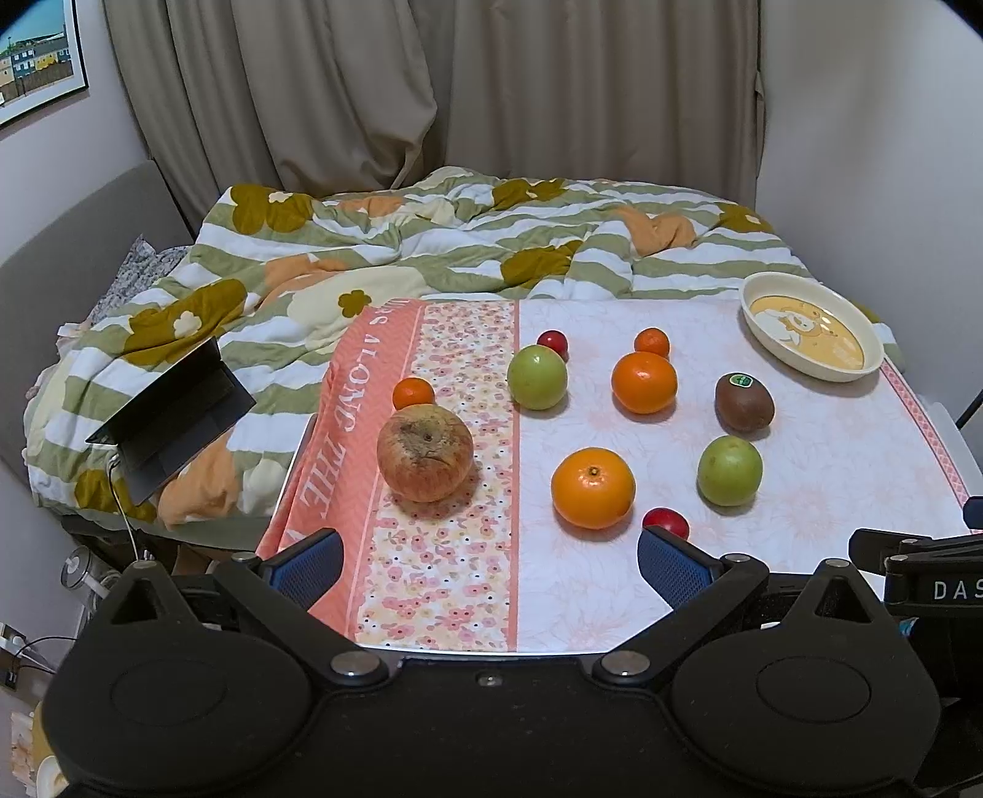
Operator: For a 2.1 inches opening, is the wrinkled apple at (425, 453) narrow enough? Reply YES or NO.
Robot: NO
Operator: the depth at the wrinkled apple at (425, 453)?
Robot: About 310 millimetres.
